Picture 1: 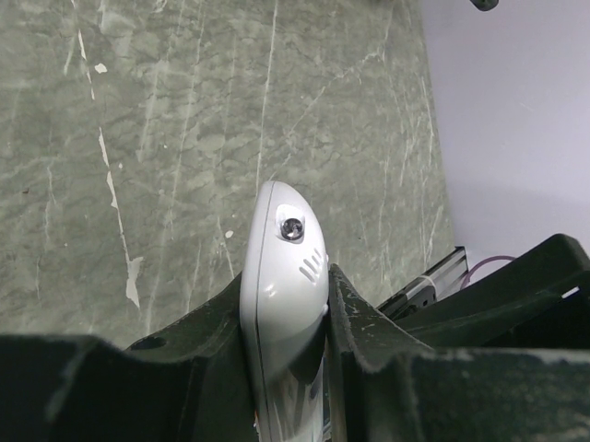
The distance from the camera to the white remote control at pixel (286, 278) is 9.6 centimeters.
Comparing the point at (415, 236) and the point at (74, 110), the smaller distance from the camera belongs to the point at (74, 110).
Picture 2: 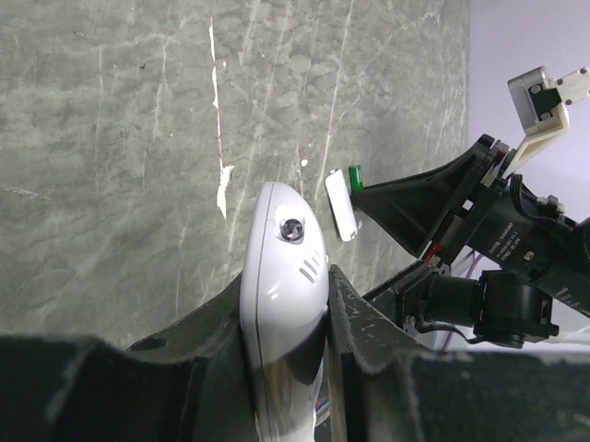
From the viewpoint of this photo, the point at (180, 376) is 5.2 centimeters away.
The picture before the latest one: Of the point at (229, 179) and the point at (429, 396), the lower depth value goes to the point at (429, 396).
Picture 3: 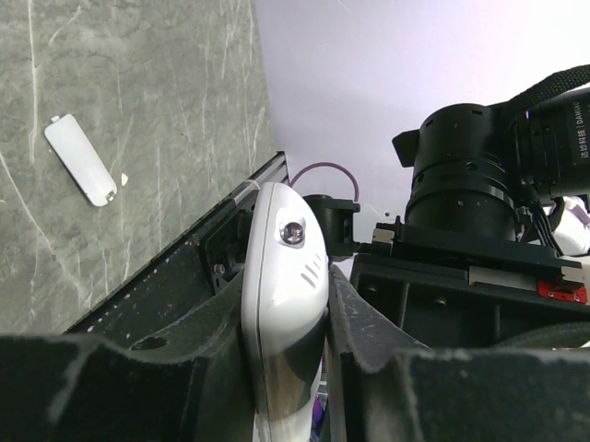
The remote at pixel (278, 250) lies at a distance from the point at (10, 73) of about 22.4 centimeters.
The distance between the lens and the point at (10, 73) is 22.7 centimeters.
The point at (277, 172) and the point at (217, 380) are 66.4 centimeters apart.
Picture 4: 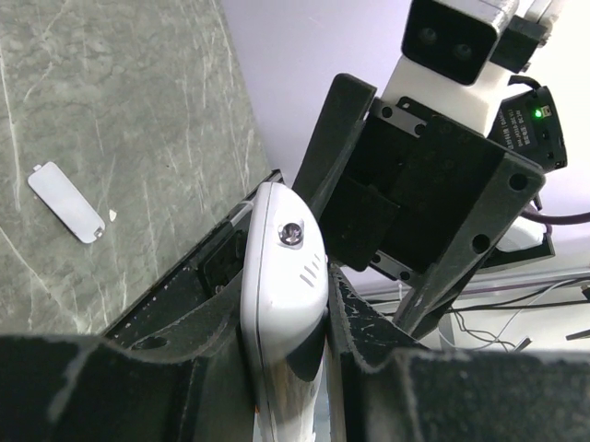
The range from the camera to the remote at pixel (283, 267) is 9.0 centimeters.
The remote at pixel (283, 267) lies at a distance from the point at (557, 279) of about 80.2 centimeters.
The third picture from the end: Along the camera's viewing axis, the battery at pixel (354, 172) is 35.5 centimeters out.
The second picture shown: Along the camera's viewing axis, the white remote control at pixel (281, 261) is 9.4 centimeters out.
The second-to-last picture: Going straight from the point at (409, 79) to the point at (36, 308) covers 61.4 centimeters.
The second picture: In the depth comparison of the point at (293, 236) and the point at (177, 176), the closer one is the point at (293, 236).
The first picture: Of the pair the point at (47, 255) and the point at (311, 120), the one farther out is the point at (311, 120).
